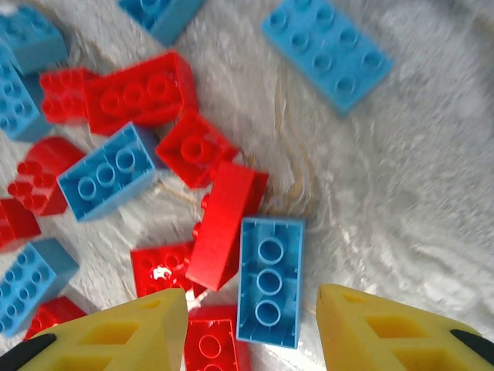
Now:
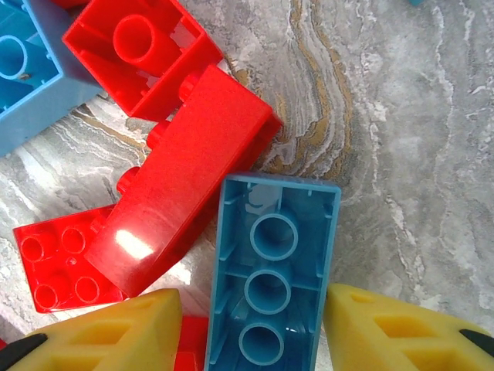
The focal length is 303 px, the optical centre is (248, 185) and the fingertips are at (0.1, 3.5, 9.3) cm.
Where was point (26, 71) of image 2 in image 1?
[134, 167]
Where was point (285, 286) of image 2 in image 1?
[278, 278]
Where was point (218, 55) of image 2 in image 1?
[236, 151]
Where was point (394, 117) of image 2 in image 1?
[337, 178]
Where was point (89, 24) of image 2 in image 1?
[169, 142]
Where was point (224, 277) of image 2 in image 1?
[245, 276]
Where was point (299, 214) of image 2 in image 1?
[284, 237]
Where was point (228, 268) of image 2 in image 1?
[247, 271]
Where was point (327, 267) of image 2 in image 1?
[299, 266]
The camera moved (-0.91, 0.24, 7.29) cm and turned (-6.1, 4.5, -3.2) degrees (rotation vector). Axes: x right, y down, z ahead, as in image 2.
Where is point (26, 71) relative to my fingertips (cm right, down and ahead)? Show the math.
Match in image 1: (134, 167)
Lens distortion: small
With the camera's turn undone = (134, 167) rotated by (6.1, -4.5, 3.2) degrees = (106, 126)
Shift in x = 106 - 26 = 80 px
Pixels from centre = 106 - 248 = -142 px
Depth = (focal length * move right - pixels from centre * move ahead) / shift = (303 * (-0.91) - (-142) * 7.29) / 80 = (-275.73 - (-1035.18)) / 80 = 759.45 / 80 = 9.5 cm
Right of the camera = (x - centre x) * depth / focal length = (26 - 248) * 9.5 / 303 = -7.0 cm
Down from the camera = (y - centre y) * depth / focal length = (71 - 185) * 9.5 / 303 = -3.6 cm
From the fingertips = (right, down, depth) - fingertips = (-7.0, -3.6, 9.5) - (0.1, 3.5, 9.3) = (-7.1, -7.1, 0.2) cm
Is that point where the fingertips would close? no
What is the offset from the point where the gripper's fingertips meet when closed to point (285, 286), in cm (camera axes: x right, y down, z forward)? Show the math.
Match in image 1: (278, 278)
Lens distortion: small
With the camera's turn undone = (278, 278) rotated by (6.1, -4.5, 3.2) degrees = (249, 244)
Shift in y = 244 - 286 = -42 px
Pixels from centre = 244 - 185 = 59 px
Depth = (focal length * move down - pixels from centre * move ahead) / shift = (303 * 0.24 - 59 * 7.29) / (-42) = (72.72 - 430.11) / (-42) = -357.39 / (-42) = 8.5 cm
Right of the camera = (x - centre x) * depth / focal length = (285 - 248) * 8.5 / 303 = 1.0 cm
Down from the camera = (y - centre y) * depth / focal length = (286 - 185) * 8.5 / 303 = 2.8 cm
From the fingertips = (right, down, depth) - fingertips = (1.0, 2.8, 8.5) - (0.1, 3.5, 9.3) = (0.9, -0.7, -0.8) cm
Is that point where the fingertips would close? yes
